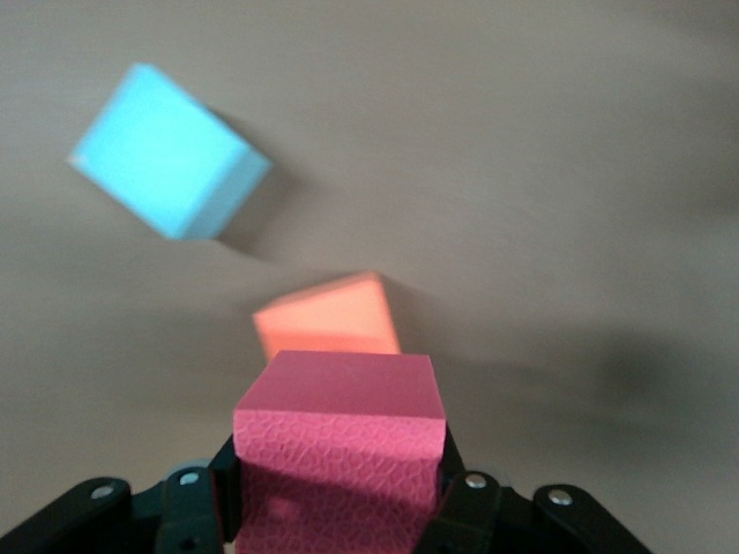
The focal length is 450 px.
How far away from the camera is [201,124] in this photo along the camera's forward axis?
0.689 feet

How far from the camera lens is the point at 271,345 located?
0.713 ft

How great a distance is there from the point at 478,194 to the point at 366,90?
0.09 metres

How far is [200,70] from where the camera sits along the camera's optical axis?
0.865 feet

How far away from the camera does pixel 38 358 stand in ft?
0.91

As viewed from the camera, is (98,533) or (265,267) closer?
(98,533)

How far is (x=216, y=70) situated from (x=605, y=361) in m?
0.30

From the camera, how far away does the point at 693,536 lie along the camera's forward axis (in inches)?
11.79

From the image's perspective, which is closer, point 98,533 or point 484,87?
point 98,533

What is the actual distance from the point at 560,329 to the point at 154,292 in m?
0.26

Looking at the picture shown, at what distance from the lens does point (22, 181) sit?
0.878 feet

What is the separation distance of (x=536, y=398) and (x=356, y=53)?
242mm

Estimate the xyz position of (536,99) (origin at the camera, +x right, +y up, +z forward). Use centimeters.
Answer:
(9.9, 11.0, 26.9)

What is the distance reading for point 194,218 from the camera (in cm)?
22.2

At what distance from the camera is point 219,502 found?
117mm

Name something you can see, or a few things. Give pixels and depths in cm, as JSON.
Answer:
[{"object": "orange block", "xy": [327, 323], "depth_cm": 21.7}, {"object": "light blue block", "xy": [168, 154], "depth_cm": 21.1}, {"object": "red block", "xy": [342, 444], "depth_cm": 12.1}]

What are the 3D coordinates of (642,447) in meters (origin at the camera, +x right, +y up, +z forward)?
(0.178, -0.109, 0.293)
